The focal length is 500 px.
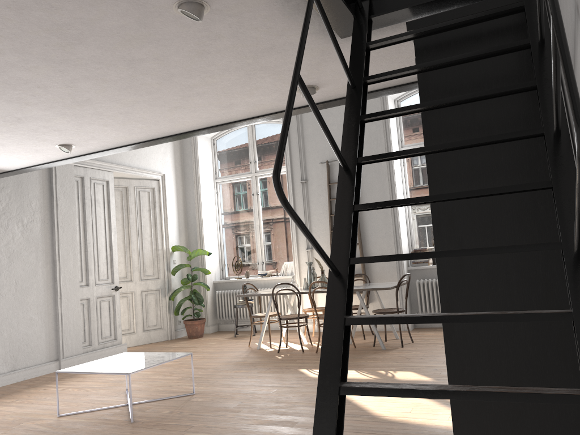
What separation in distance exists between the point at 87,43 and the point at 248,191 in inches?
268

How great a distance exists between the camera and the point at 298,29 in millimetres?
2774

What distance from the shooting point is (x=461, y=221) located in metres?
2.46

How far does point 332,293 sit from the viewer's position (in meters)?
1.89

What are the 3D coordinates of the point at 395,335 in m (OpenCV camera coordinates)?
(1.47, 1.58, 6.97)

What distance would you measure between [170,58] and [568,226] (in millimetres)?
2359

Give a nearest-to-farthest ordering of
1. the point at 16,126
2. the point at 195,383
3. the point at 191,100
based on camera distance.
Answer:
the point at 191,100 → the point at 16,126 → the point at 195,383

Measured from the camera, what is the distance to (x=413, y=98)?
8.28 meters

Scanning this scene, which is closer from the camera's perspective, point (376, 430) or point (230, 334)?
point (376, 430)

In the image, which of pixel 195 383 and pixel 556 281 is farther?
pixel 195 383

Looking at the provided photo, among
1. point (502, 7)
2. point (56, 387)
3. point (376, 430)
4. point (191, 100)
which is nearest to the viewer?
point (502, 7)

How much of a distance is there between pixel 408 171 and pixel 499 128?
19.6 ft

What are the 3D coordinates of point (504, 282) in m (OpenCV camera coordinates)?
(1.01, 0.29, 2.37)

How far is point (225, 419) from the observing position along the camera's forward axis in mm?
3934

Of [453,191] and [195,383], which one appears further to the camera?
[195,383]

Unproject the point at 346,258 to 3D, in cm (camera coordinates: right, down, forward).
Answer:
(22, 14, 194)

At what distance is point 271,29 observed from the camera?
9.04ft

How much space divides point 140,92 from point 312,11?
152 cm

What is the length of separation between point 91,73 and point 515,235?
263cm

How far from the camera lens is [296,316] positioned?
683 centimetres

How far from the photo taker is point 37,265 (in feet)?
21.4

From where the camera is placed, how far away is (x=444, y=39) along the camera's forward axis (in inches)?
99.4

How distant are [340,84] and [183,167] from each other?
6339 mm
